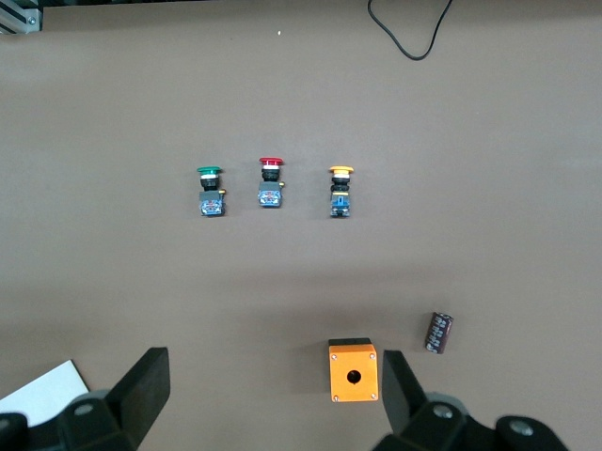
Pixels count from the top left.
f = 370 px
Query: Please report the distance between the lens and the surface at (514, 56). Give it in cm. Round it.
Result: About 59 cm.
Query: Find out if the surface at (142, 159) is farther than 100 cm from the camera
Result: No.
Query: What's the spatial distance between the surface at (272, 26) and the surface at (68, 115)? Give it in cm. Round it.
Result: My estimate is 38 cm.
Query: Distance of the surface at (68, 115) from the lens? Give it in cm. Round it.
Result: 61 cm.
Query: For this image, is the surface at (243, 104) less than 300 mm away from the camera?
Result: No.
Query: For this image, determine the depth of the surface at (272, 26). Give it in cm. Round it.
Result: That's 59 cm.
